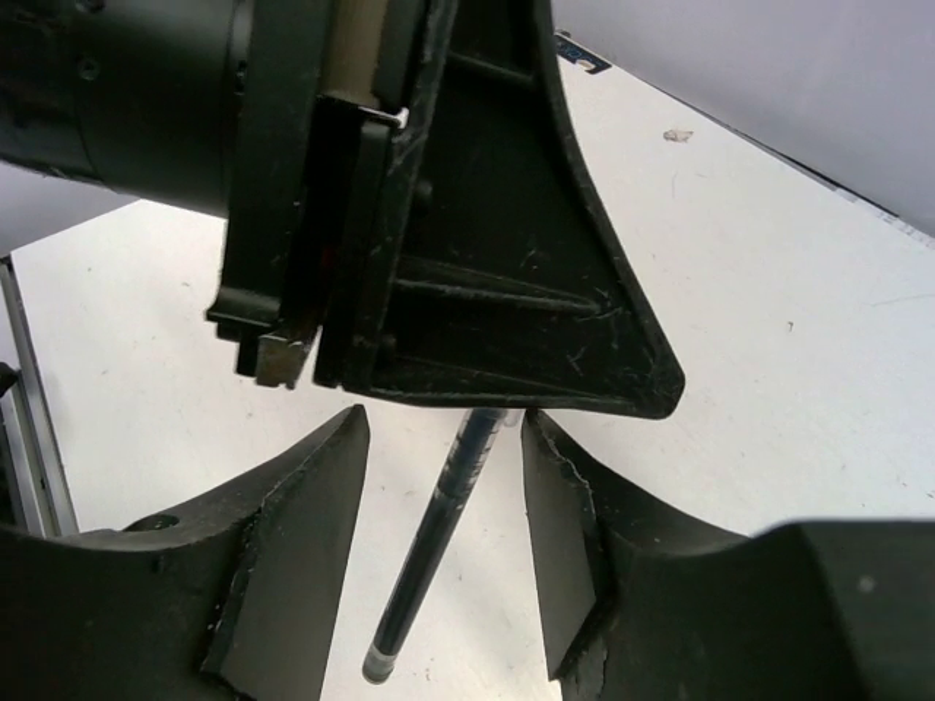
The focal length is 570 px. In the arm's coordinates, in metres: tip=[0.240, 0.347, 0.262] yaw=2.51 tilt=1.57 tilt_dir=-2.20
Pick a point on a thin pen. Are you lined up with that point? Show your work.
Thin pen: pixel (428, 555)
Going straight down, the gripper lands at: (443, 422)
Offset right in the image ≈ -0.006 m
Offset up in the image ≈ -0.023 m
Image right, in the arm's axes = (cos(yaw), sin(yaw)) = (cos(2.51), sin(2.51)) = (-0.807, 0.590)
Image up, in the arm's axes = (-sin(yaw), cos(yaw)) = (-0.590, -0.807)
Move = offset right × image right + offset up × image up = -0.006 × (-0.807, 0.590) + (-0.023) × (-0.590, -0.807) = (0.018, 0.015) m
New position = tip + move = (0.240, 0.347) + (0.018, 0.015) = (0.258, 0.362) m
Distance to move = √(0.018² + 0.015²) = 0.023 m
Lined up (within 0.02 m)? 0.023 ≥ 0.02, so no
